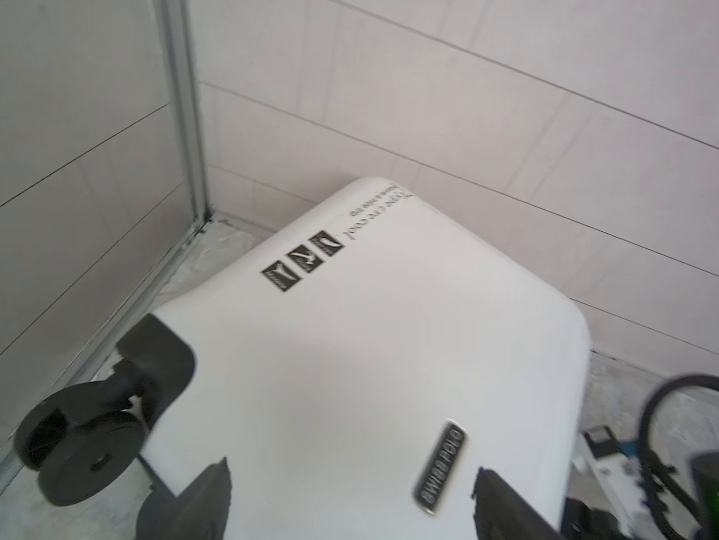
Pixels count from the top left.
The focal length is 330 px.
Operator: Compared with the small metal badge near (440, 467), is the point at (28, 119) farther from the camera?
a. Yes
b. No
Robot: a.
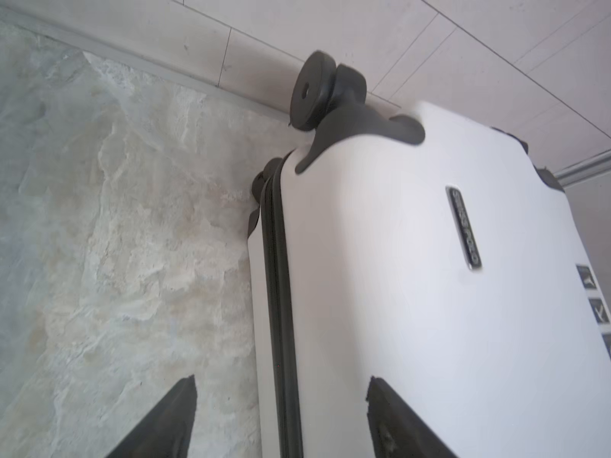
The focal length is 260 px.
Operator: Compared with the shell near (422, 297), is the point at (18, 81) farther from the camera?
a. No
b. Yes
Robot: b.
